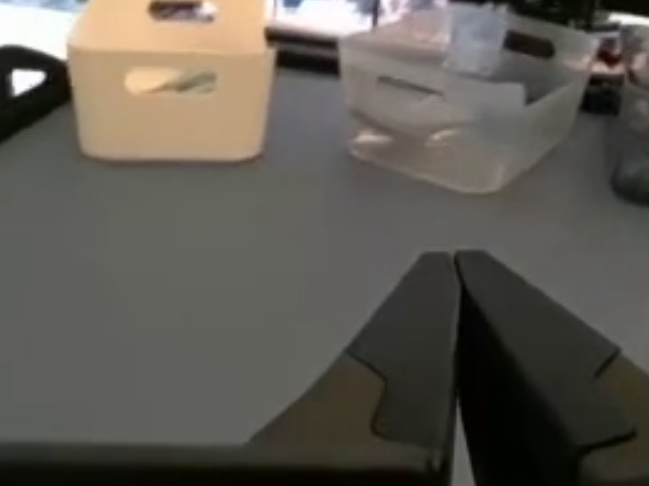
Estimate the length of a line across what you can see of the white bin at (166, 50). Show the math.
True size ≈ 12.9 cm
Opposite edges: (70, 74), (272, 74)
Apparent size = 272 - 70 = 202 px
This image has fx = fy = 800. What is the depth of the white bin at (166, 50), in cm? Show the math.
Depth = focal length · true size / apparent size = 800 · 12.9 / 202 = 51.1 cm
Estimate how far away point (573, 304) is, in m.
0.427
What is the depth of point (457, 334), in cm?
7.9
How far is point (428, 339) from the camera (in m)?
0.076
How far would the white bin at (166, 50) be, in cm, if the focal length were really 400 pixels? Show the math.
Depth = focal length · true size / apparent size = 400 · 12.9 / 202 = 25.5 cm
